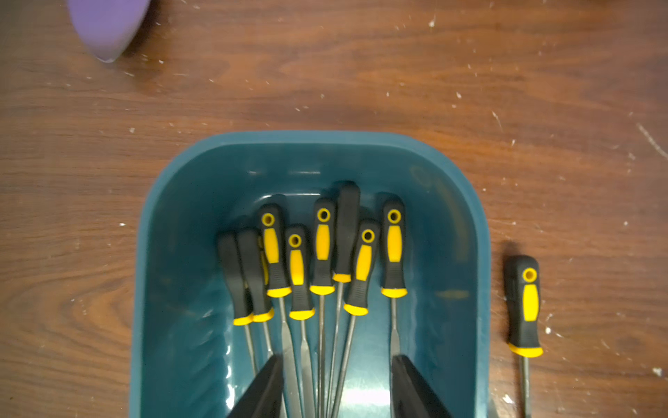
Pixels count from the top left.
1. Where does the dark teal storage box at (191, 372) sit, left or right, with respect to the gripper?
Going by the photo, left.
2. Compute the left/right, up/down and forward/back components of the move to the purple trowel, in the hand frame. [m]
Approximately 0.172m left, 0.137m up and 0.161m forward.
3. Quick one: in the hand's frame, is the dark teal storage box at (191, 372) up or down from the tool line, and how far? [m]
It's 0.051m down in the gripper's frame.
